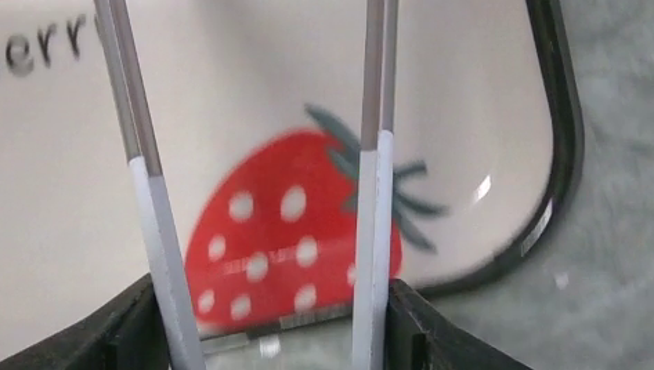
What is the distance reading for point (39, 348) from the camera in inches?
3.73

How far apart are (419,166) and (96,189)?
105 millimetres

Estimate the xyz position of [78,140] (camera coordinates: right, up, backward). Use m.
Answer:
(-0.080, 0.014, -0.191)

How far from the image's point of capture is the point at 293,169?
19.1cm

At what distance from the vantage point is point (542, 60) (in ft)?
0.620

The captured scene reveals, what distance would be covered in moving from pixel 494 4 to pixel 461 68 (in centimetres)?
2.1

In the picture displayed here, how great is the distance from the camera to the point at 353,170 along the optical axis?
0.623ft

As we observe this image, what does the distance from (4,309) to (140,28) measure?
105 millimetres

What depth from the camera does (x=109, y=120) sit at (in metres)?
0.190

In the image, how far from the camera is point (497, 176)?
19.2 cm

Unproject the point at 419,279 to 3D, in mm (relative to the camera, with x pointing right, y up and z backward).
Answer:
(30, -31, -195)

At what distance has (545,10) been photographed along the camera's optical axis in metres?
0.187

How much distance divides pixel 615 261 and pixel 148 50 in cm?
16.3

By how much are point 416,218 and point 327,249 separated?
0.030 metres

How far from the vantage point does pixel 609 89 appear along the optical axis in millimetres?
191

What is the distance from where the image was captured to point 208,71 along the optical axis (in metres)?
0.190

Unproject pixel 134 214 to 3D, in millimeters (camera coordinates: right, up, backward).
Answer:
(-63, -10, -193)

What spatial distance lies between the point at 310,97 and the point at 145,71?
0.173 ft
